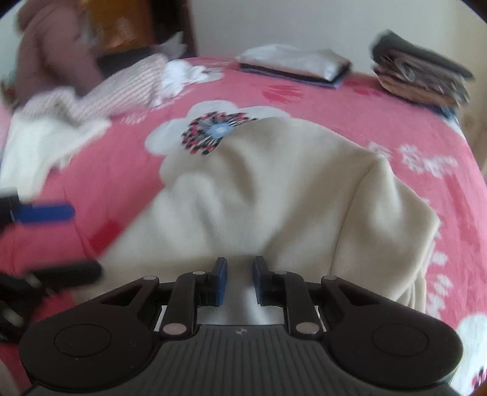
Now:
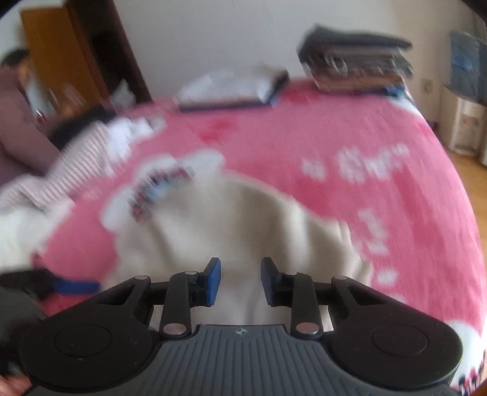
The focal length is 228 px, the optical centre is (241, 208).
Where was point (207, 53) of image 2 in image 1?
[267, 27]
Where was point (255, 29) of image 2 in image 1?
[321, 18]
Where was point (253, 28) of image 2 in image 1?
[319, 16]
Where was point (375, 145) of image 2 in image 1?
[431, 150]
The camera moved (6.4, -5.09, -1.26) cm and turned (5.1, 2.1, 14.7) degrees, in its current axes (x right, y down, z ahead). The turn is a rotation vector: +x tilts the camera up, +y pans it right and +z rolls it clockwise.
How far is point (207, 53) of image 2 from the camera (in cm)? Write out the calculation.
Same point in image 1: (267, 27)
Lens distortion: too large to triangulate
Depth: about 133.9 cm
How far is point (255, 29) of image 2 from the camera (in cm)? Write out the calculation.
Same point in image 1: (321, 18)
Lens distortion: too large to triangulate
Depth: about 111.5 cm
